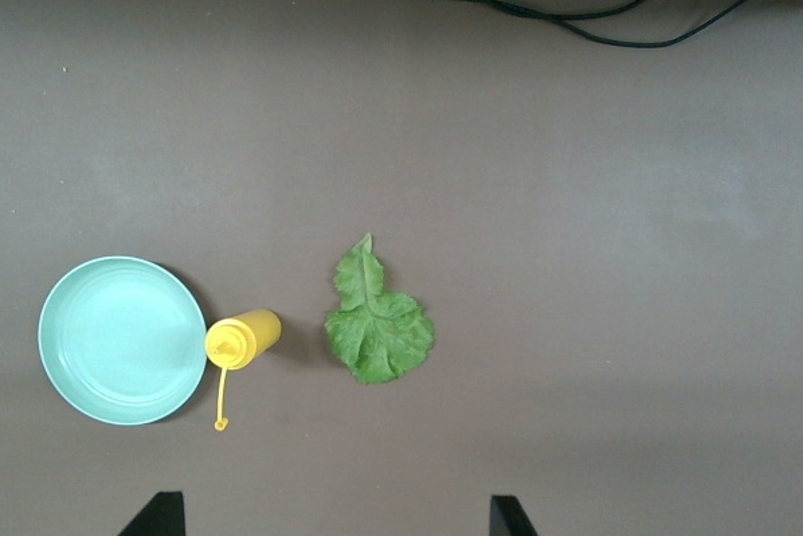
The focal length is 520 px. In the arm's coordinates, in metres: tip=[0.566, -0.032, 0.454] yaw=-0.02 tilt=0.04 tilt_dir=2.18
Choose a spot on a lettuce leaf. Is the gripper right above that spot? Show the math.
Lettuce leaf: pixel (380, 329)
Going straight down, the gripper lands at: (373, 338)
Error right in the image: about 0.009 m
Error up in the image: about 0.010 m
Image right, in the arm's axes = (cos(yaw), sin(yaw)) = (cos(-0.02), sin(-0.02)) = (1.000, -0.020)
Image up, in the arm's axes = (-sin(yaw), cos(yaw)) = (0.020, 1.000)
Move = error right * image right + error up * image up = 0.009 * (1.000, -0.020) + 0.010 * (0.020, 1.000) = (0.009, 0.010) m
New position = tip + move = (0.566, -0.032) + (0.009, 0.010) = (0.575, -0.022) m
Distance to move = sqrt(0.009^2 + 0.010^2) = 0.013 m
Lined up (within 0.02 m)? 0.013 < 0.02, so yes
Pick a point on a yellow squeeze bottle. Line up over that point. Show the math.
Yellow squeeze bottle: pixel (237, 339)
Going straight down, the gripper lands at: (373, 338)
Error right in the image: about -0.119 m
Error up in the image: about 0.018 m
Image right, in the arm's axes = (cos(yaw), sin(yaw)) = (cos(-0.02), sin(-0.02)) = (1.000, -0.020)
Image up, in the arm's axes = (-sin(yaw), cos(yaw)) = (0.020, 1.000)
Move = error right * image right + error up * image up = -0.119 * (1.000, -0.020) + 0.018 * (0.020, 1.000) = (-0.119, 0.020) m
New position = tip + move = (0.566, -0.032) + (-0.119, 0.020) = (0.447, -0.012) m
Distance to move = sqrt((-0.119)^2 + 0.020^2) = 0.121 m
Lined up before the move (within 0.02 m)? 0.121 >= 0.02, so no
